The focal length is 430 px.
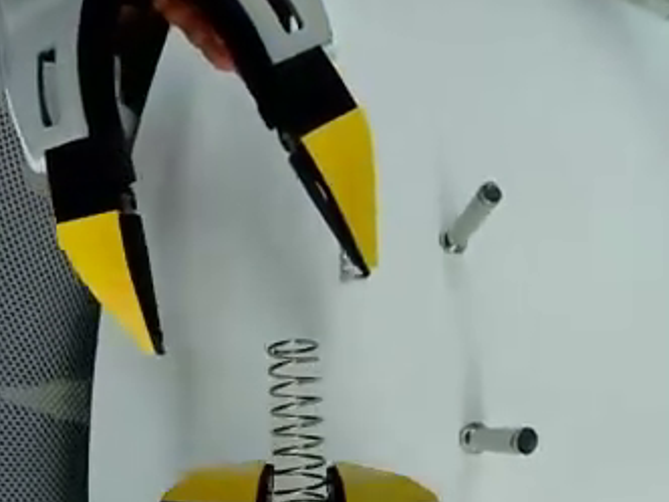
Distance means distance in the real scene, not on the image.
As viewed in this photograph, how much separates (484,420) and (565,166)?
0.207 m

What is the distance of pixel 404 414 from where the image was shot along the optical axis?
0.207m

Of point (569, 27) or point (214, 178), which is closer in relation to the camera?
point (214, 178)

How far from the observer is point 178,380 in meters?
0.202

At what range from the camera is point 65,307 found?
0.216 metres

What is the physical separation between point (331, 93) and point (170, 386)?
16.3 cm

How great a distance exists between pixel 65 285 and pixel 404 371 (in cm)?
20.2

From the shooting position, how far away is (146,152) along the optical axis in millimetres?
261

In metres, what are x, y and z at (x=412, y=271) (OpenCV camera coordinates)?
(0.045, 0.011, 0.243)

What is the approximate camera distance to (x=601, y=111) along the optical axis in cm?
33.7

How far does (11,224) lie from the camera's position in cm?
18.4

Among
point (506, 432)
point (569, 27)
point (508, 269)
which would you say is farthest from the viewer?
point (569, 27)

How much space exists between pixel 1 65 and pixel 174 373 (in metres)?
0.203

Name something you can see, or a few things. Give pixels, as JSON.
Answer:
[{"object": "spring", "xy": [295, 408]}]

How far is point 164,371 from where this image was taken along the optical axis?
7.97 inches

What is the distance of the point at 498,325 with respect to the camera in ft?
0.768

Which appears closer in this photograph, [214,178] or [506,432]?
[506,432]

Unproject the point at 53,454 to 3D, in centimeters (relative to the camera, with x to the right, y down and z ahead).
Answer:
(-15.8, 11.3, 18.3)
